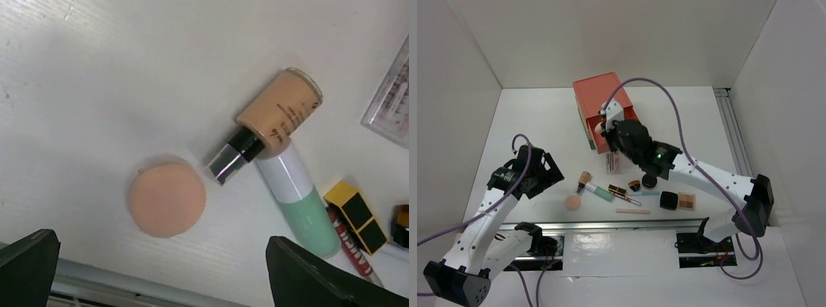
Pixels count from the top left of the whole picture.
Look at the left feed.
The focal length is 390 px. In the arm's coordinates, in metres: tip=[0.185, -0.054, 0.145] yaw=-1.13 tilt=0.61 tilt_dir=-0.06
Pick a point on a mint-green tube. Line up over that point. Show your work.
Mint-green tube: pixel (298, 206)
Where the gripper would land: (106, 153)
Gap right in the picture ≈ 0.143 m
Gap up in the picture ≈ -0.045 m
Picture right, in the arm's axes = (cos(yaw), sin(yaw)) = (cos(-1.13), sin(-1.13)) = (0.427, -0.904)
Picture up, in the arm's axes = (-sin(yaw), cos(yaw)) = (0.904, 0.427)
Move = gap right * picture right + gap up * picture up = 0.143 * (0.427, -0.904) + (-0.045) * (0.904, 0.427) = (0.020, -0.148) m
New position = tip + move = (0.185, -0.054) + (0.020, -0.148) = (0.205, -0.202) m
Distance to move = sqrt(0.020^2 + (-0.148)^2) = 0.149 m
Lined up before the move (within 0.02 m)? 0.149 >= 0.02, so no
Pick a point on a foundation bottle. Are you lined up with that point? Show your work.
Foundation bottle: pixel (276, 118)
Where the gripper would land: (106, 153)
Gap right in the picture ≈ 0.111 m
Gap up in the picture ≈ 0.025 m
Picture right, in the arm's axes = (cos(yaw), sin(yaw)) = (cos(-1.13), sin(-1.13)) = (0.427, -0.904)
Picture up, in the arm's axes = (-sin(yaw), cos(yaw)) = (0.904, 0.427)
Move = gap right * picture right + gap up * picture up = 0.111 * (0.427, -0.904) + 0.025 * (0.904, 0.427) = (0.070, -0.090) m
New position = tip + move = (0.185, -0.054) + (0.070, -0.090) = (0.255, -0.144) m
Distance to move = sqrt(0.070^2 + (-0.090)^2) = 0.114 m
Lined up (within 0.02 m)? 0.114 >= 0.02, so no
